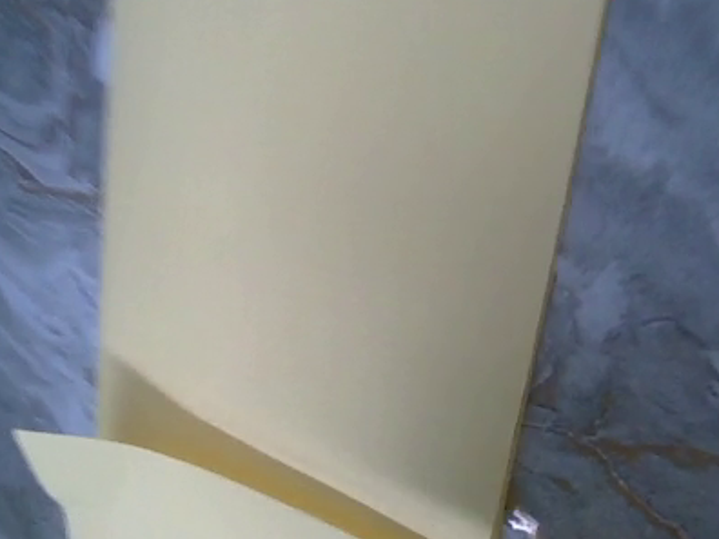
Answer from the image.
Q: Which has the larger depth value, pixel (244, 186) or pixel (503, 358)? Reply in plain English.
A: In this photo, of pixel (244, 186) and pixel (503, 358), the more distant one is pixel (244, 186).
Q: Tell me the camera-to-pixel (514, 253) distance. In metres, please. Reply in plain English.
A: Pixel (514, 253) is at a depth of 0.095 m.
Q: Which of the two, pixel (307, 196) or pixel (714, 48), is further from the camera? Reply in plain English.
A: In this photo, of pixel (307, 196) and pixel (714, 48), the more distant one is pixel (307, 196).
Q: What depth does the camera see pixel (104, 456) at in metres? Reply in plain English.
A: Relative to the camera, pixel (104, 456) sits at a depth of 0.166 m.
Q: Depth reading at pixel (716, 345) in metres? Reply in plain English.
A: In this image, the depth of pixel (716, 345) is roughly 0.081 m.
